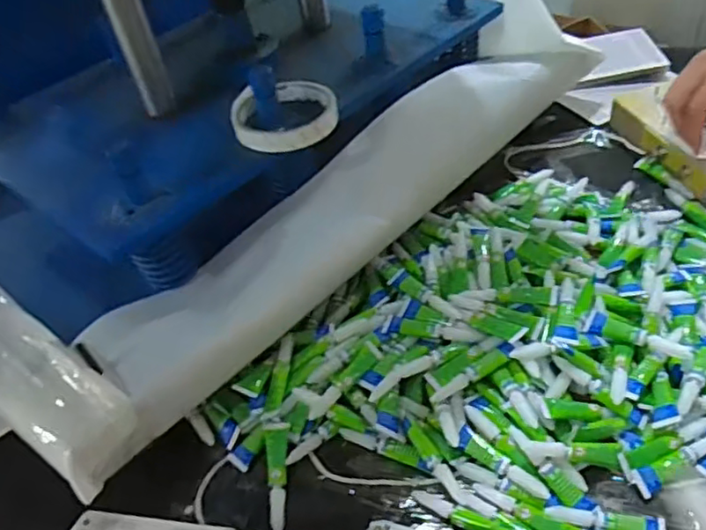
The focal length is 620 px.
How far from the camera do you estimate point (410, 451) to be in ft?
1.528

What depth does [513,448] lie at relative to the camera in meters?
0.440

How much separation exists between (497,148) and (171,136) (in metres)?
0.336

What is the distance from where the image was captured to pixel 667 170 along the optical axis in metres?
0.658

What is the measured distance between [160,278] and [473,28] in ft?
1.347

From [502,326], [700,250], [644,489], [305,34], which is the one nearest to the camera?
[644,489]

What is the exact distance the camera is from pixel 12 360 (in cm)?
49.2

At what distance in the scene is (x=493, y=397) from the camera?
1.560 feet

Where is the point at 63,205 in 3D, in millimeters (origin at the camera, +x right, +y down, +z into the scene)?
(-232, -47, 526)

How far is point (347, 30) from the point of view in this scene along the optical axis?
704mm

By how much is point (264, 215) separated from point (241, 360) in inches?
4.99

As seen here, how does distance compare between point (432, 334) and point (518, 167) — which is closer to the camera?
point (432, 334)

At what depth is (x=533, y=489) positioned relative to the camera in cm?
42.9

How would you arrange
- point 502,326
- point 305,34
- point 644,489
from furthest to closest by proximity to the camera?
1. point 305,34
2. point 502,326
3. point 644,489

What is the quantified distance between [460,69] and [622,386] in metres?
0.367

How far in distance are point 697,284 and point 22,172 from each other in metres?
0.608

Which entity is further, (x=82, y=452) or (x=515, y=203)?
(x=515, y=203)

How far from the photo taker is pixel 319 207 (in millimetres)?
561

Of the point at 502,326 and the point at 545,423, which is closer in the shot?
the point at 545,423

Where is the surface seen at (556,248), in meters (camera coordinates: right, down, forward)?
(0.191, -0.015, 0.574)

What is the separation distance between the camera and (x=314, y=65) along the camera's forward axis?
0.677 m

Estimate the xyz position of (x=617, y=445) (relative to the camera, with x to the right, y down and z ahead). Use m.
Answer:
(0.194, 0.132, 0.438)

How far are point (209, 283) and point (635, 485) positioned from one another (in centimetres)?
36.1
